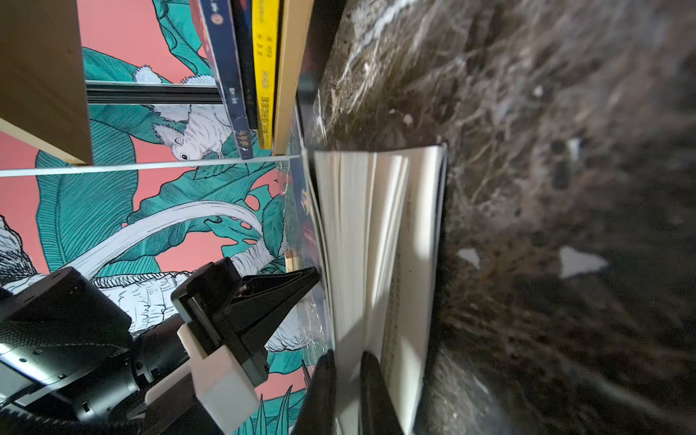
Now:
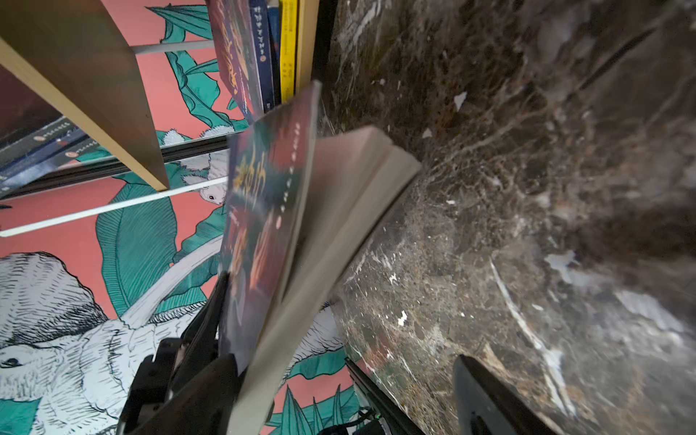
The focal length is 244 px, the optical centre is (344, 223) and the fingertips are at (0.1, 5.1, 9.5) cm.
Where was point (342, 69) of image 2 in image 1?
[349, 67]
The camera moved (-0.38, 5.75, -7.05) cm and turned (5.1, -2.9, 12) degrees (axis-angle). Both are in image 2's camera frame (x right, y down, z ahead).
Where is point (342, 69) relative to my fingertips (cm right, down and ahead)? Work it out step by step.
Match in image 1: (349, 67)
Lens distortion: small, but non-square pixels can throw off triangulation
Estimated depth ≈ 21.9 cm
Right of the camera ≈ -0.2 cm
Down from the camera ≈ -12.9 cm
Offset = (right, down, depth) - fingertips = (-0.2, -12.9, 21.9) - (0.1, 5.1, 9.5) = (-0.3, -18.0, 12.4) cm
Would closing now pinch that exact spot? no
